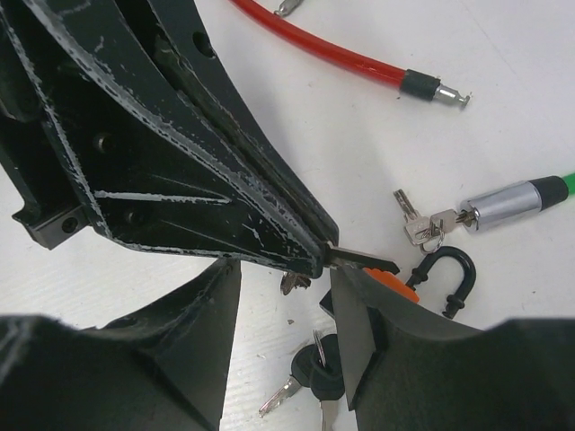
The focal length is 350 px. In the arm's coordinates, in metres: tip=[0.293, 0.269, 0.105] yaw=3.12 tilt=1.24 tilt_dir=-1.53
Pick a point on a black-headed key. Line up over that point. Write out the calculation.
Black-headed key: at (298, 381)
Going straight down, the gripper lands at: (285, 259)
Offset right in the picture: about -0.009 m (as if seen from straight overhead; perspective puts the point's pixel right of the landing spot)
Offset up in the picture: about -0.055 m
Picture right, in the arm's axes = (cos(yaw), sin(yaw)) = (cos(3.12), sin(3.12)) = (-1.000, 0.022)
Picture up, in the arm's axes = (-sin(yaw), cos(yaw)) = (-0.022, -1.000)
Move = offset right * picture right + offset up * picture up = -0.009 * (-1.000, 0.022) + (-0.055) * (-0.022, -1.000) = (0.010, 0.055) m
New position = tip + move = (0.293, 0.269) + (0.010, 0.055) = (0.303, 0.324) m
Distance to move = sqrt(0.010^2 + 0.055^2) = 0.056 m
Lined up already (within 0.02 m)? 0.056 >= 0.02, so no
